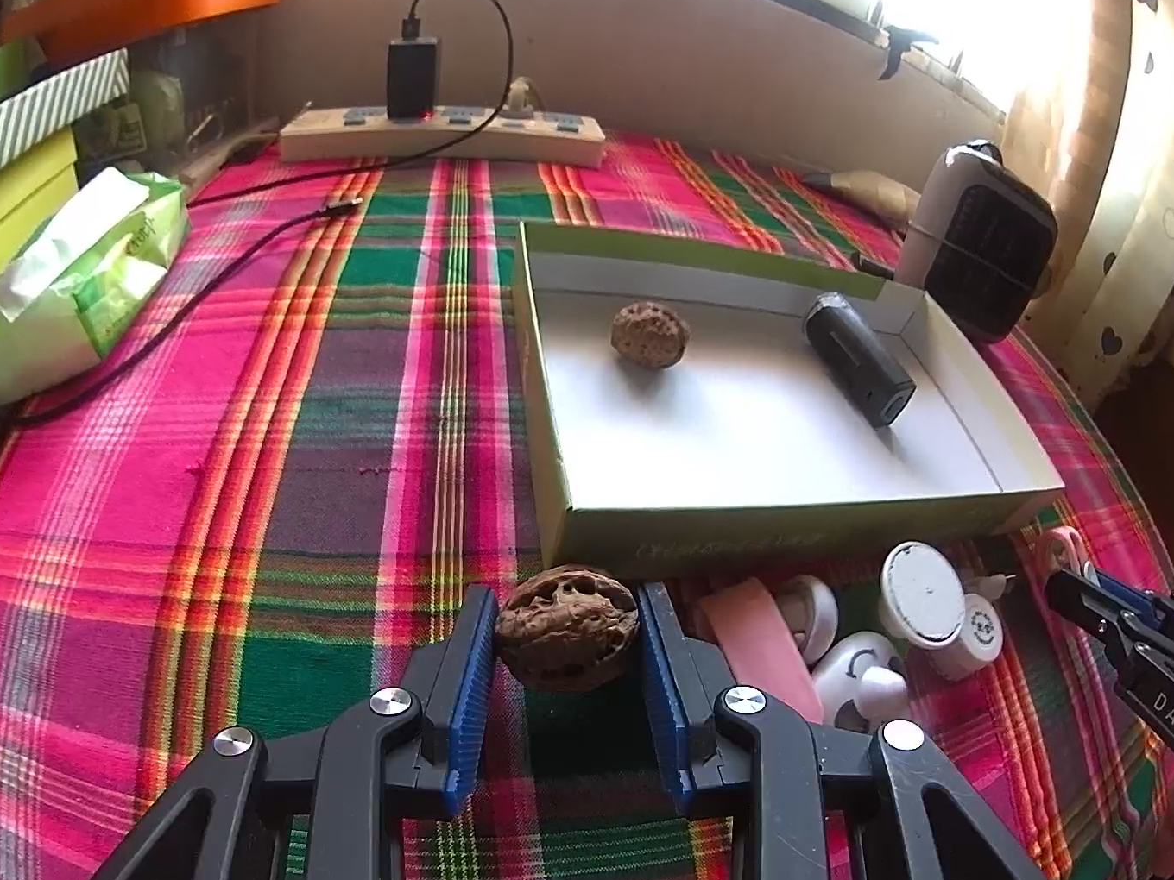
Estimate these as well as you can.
1. If the camera were focused on the power strip, would switching to the walnut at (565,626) mean focusing farther away?
no
2. If the power strip is nudged a bit to the left in the camera view, does the horizontal gap between it and the walnut shrink?
no
3. If the power strip and the walnut were both pushed rightward across the camera's view, which of the walnut or the power strip would be in the lead?
the walnut
4. Is it true that the walnut is closer to the camera than the power strip?
yes
5. With y measured upward from the image's bottom edge, is the y of the power strip less than the y of the walnut?
no
